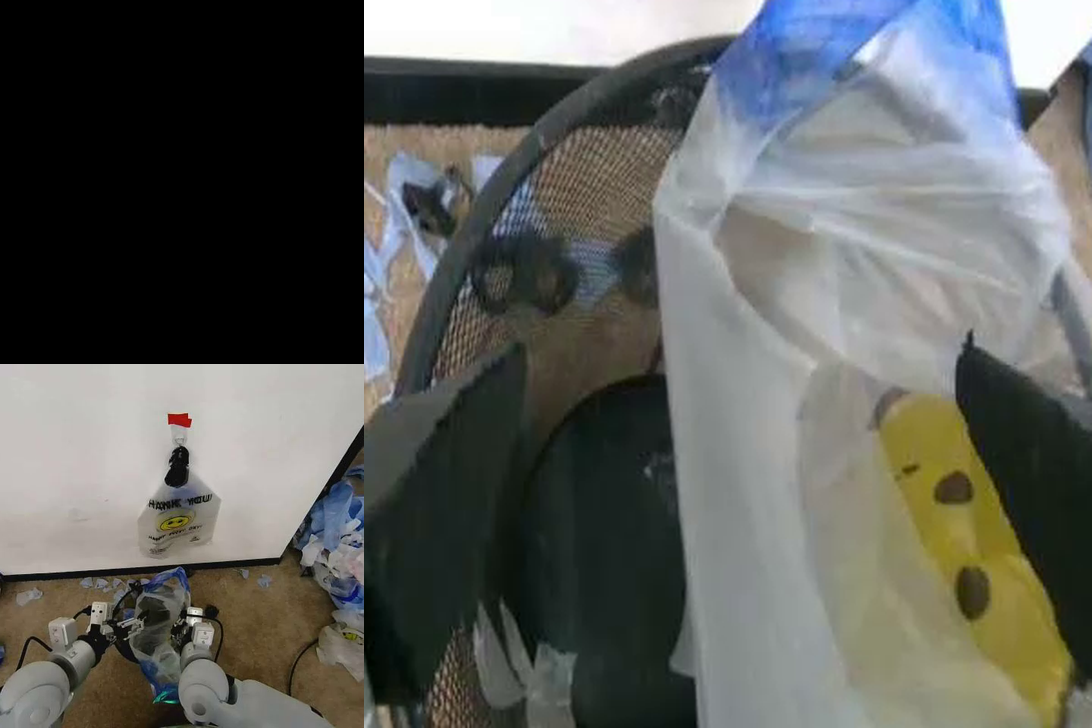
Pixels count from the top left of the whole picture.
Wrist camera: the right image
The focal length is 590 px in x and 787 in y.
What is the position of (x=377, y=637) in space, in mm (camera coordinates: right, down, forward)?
(-49, 29, 79)

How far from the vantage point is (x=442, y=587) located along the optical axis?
0.310 feet

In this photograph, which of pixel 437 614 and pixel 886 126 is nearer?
pixel 437 614

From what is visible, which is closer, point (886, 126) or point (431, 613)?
point (431, 613)

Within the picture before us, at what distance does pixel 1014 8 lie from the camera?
629 millimetres

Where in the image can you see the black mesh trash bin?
(568,275)

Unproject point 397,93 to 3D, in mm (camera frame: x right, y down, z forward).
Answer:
(-261, -160, 447)

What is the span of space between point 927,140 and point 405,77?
0.41 m

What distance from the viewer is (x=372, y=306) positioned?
41.6 centimetres

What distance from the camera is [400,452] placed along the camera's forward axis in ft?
0.29

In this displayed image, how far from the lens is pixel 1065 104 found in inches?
34.03

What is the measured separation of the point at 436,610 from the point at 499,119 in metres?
0.47

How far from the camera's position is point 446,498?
0.318 feet

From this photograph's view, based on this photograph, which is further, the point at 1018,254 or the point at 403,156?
the point at 403,156

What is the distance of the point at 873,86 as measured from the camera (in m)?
0.21

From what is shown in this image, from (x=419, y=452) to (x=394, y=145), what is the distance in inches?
17.74

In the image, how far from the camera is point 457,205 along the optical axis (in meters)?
0.46

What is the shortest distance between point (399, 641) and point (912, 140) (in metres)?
0.19
